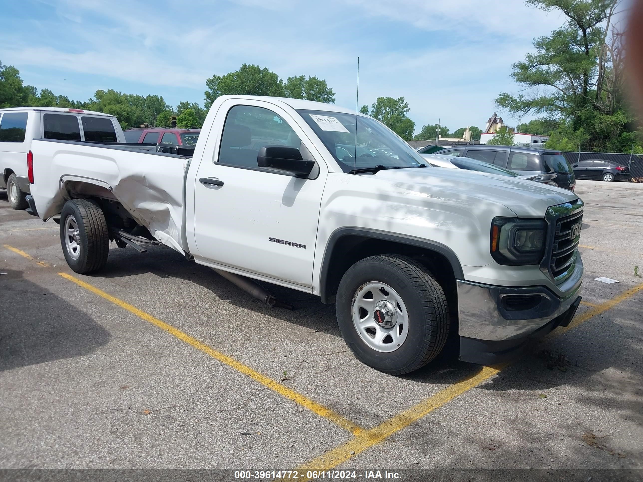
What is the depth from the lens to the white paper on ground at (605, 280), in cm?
684.8
